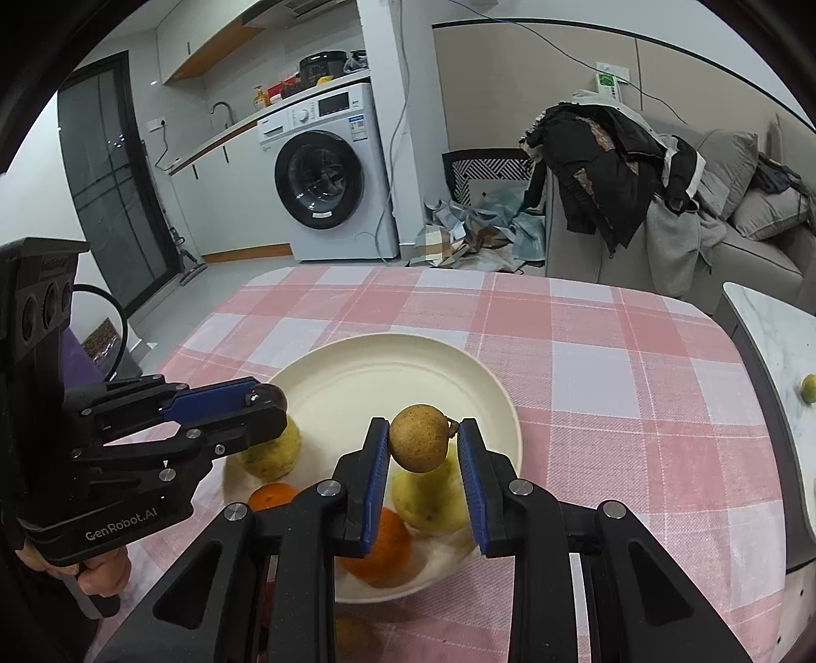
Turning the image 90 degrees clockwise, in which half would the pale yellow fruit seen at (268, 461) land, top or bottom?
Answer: top
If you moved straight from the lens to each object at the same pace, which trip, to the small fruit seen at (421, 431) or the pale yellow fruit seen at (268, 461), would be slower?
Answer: the pale yellow fruit
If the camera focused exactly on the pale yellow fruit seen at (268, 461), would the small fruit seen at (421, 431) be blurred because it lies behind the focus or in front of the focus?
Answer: in front of the focus
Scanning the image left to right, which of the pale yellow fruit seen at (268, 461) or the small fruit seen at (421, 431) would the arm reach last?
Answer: the small fruit
